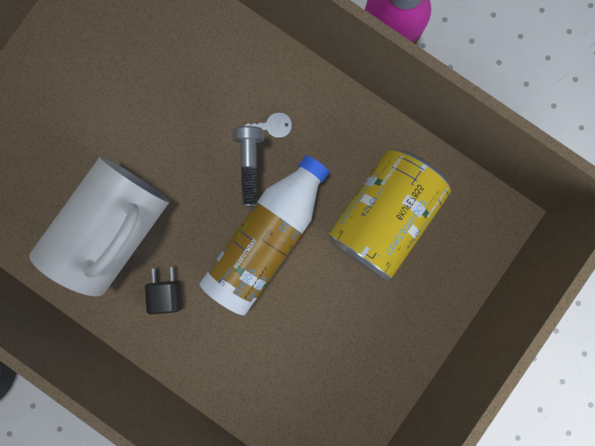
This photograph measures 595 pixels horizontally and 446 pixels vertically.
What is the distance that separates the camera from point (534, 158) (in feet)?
1.27

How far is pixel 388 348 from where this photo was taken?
0.47 m

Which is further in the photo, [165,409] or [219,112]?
[219,112]

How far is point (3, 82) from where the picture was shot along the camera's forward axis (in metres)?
0.48

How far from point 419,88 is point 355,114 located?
8.8 cm

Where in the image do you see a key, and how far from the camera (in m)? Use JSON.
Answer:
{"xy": [276, 125], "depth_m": 0.475}

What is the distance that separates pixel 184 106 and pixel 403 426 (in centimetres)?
40.7

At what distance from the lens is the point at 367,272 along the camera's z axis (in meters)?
0.47

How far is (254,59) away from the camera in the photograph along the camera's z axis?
0.48m

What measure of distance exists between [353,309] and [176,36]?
0.35 meters

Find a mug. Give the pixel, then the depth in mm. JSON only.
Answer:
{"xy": [97, 229], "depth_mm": 400}

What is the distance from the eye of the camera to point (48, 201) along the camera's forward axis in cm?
47.6

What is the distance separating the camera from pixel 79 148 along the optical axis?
47.9 centimetres

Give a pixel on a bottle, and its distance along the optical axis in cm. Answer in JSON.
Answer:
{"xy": [265, 238], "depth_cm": 41.7}

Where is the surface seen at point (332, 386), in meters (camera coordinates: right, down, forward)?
(0.037, 0.171, 0.465)

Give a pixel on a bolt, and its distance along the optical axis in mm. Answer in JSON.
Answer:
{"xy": [248, 160], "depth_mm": 422}

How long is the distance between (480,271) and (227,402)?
0.983 feet

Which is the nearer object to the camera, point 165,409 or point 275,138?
point 165,409

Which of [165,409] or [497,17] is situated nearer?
[165,409]

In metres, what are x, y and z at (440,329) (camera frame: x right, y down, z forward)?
(0.151, 0.112, 0.467)

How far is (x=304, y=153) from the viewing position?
1.563ft
